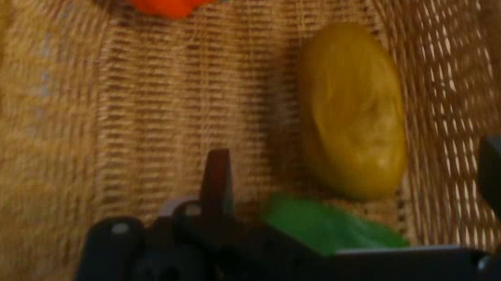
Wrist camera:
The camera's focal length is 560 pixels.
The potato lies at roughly 27 cm from the camera.
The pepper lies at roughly 25 cm from the camera.
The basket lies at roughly 29 cm from the camera.
